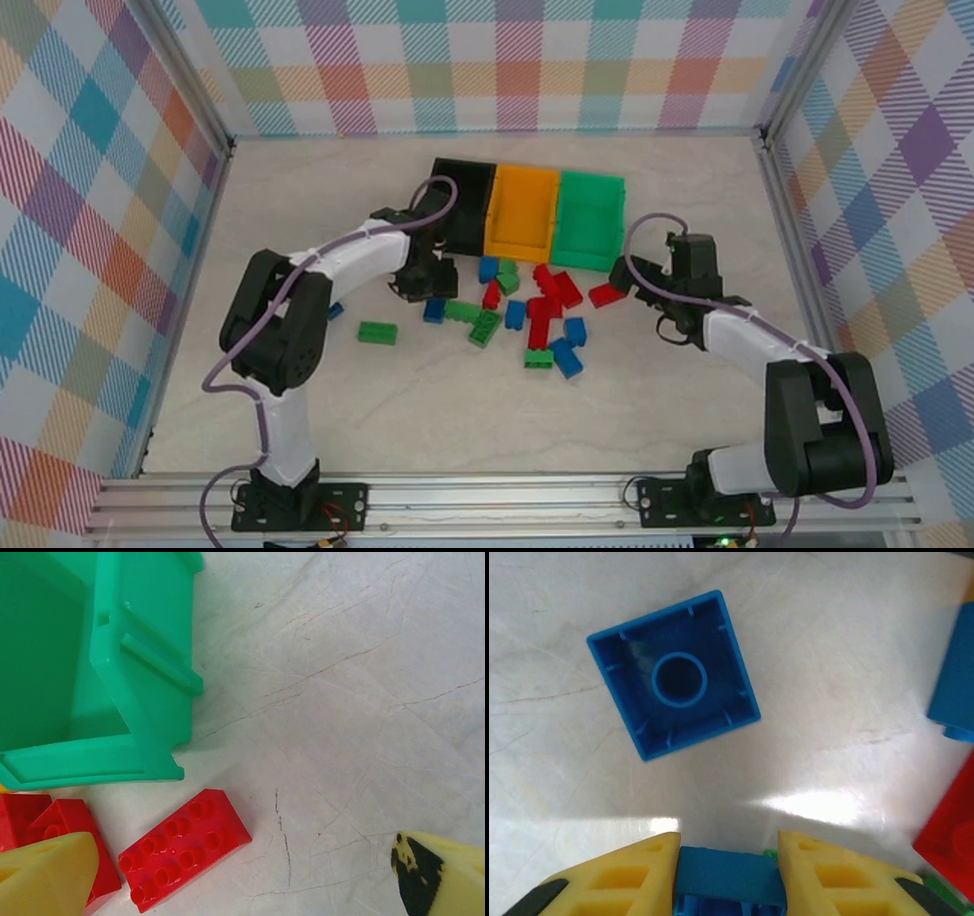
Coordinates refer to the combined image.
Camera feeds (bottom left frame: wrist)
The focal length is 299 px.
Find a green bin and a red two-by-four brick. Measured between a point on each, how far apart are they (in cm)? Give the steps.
Green bin: at (144, 666), depth: about 13.4 cm
Red two-by-four brick: at (184, 847), depth: about 14.4 cm
Difference across the image: about 8.7 cm
Depth difference = 14.4 - 13.4 = 1.0 cm
Straight-line distance = sqrt(difference across the image^2 + depth difference^2) = sqrt(8.7^2 + 1.0^2) = 8.8 cm
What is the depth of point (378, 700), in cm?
14.2
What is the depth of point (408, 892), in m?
0.085
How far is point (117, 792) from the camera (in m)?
0.191
